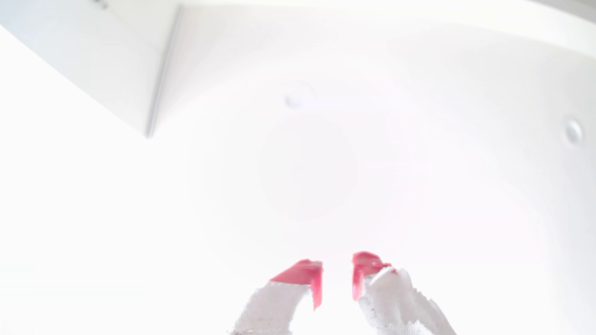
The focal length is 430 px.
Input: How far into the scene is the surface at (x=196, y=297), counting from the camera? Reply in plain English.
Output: From the look of it, the surface at (x=196, y=297) is 0.404 metres from the camera.
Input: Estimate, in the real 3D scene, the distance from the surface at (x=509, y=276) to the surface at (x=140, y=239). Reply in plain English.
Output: Taking depth into account, the surface at (x=509, y=276) and the surface at (x=140, y=239) are 0.392 metres apart.
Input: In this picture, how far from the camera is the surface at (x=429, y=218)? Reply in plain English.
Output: The camera sees the surface at (x=429, y=218) at a depth of 0.400 metres.
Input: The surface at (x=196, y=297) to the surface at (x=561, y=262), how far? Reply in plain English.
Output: The actual distance between the surface at (x=196, y=297) and the surface at (x=561, y=262) is close to 0.401 metres.
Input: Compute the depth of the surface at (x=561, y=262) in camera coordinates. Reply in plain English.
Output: The depth of the surface at (x=561, y=262) is 0.381 metres.
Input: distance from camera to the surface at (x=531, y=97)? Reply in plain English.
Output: Seen from the camera, the surface at (x=531, y=97) lies at a depth of 0.414 metres.
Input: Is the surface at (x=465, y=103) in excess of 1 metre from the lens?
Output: no
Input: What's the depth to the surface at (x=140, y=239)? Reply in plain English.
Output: The z-distance from the camera to the surface at (x=140, y=239) is 0.417 metres.
